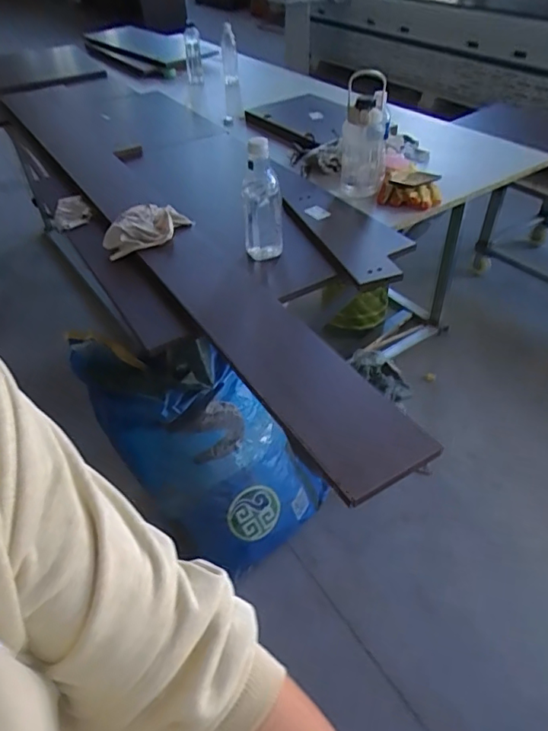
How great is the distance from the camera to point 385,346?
2.222m

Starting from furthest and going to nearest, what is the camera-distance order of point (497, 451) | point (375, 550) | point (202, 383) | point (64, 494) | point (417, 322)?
point (417, 322), point (497, 451), point (375, 550), point (202, 383), point (64, 494)

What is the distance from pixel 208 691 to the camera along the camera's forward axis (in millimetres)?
289

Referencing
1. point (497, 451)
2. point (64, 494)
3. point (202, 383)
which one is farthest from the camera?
point (497, 451)

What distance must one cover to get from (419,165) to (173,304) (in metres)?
1.020

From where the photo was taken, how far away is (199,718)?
0.282m

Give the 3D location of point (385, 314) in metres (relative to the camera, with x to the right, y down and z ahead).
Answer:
(0.482, -0.219, 2.260)

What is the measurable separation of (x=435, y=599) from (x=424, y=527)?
21.1cm

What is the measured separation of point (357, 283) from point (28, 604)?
37.02 inches

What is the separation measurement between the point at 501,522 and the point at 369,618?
49.4cm

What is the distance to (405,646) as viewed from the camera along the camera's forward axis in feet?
4.591

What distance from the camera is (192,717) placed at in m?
0.282

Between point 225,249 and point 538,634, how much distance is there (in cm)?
126.1

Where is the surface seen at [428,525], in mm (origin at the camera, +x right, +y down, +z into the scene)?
(471, 488, 1589)

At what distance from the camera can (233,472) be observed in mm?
1360

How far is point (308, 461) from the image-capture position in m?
1.578

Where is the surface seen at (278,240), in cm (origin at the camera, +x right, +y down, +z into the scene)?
(1.0, -28.6, 119.3)

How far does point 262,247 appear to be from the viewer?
1208 mm

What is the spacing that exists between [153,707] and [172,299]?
0.838 m

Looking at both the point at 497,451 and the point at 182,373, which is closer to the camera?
the point at 182,373

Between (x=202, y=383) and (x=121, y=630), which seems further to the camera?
(x=202, y=383)

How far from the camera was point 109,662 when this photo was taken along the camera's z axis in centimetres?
26.9

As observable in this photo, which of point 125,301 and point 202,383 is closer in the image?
point 125,301
